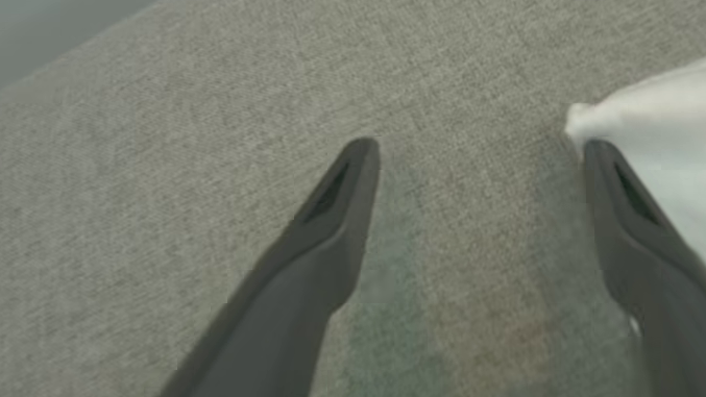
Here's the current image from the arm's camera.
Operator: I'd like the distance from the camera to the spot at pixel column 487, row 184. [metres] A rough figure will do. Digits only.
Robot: 0.11
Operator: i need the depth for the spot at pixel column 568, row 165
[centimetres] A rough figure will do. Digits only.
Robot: 11
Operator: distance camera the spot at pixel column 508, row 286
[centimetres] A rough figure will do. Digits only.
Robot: 11
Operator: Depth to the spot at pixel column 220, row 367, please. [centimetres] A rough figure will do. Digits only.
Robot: 7
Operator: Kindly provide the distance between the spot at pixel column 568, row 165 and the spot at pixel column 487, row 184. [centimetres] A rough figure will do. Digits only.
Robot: 2
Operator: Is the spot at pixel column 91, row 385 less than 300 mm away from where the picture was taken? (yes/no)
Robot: yes
